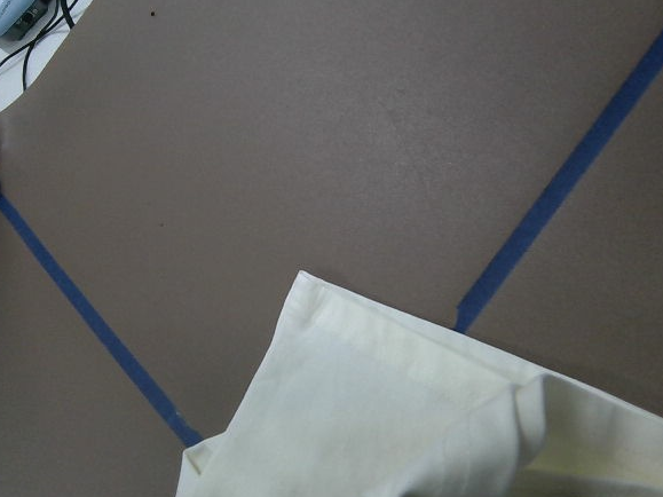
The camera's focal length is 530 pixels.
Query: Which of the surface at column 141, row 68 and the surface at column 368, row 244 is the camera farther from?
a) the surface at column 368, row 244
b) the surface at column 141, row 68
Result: b) the surface at column 141, row 68
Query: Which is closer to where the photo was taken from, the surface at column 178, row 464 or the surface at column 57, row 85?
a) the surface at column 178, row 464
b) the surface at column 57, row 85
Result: a) the surface at column 178, row 464
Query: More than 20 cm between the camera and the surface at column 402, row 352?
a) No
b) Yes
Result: b) Yes
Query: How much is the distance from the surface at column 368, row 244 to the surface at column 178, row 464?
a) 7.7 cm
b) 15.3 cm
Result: b) 15.3 cm
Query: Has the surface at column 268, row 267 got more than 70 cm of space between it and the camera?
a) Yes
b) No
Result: b) No
